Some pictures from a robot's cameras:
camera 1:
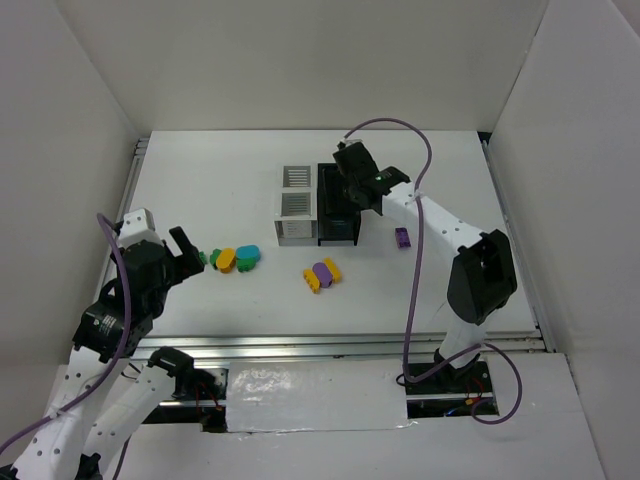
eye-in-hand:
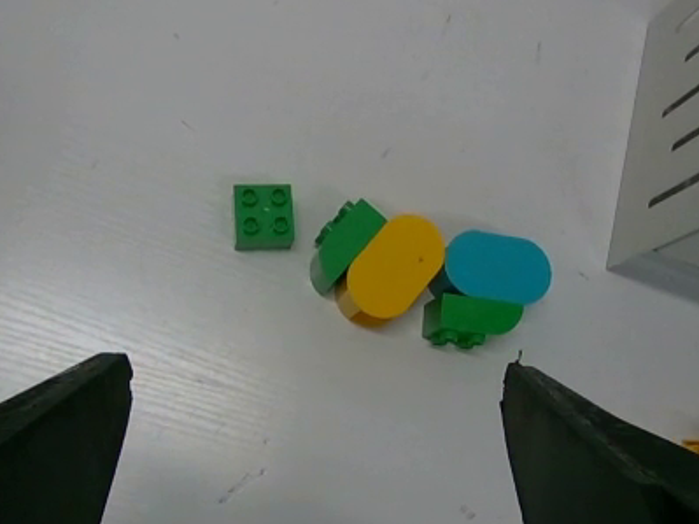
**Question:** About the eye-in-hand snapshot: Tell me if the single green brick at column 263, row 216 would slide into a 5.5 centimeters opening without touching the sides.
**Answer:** yes

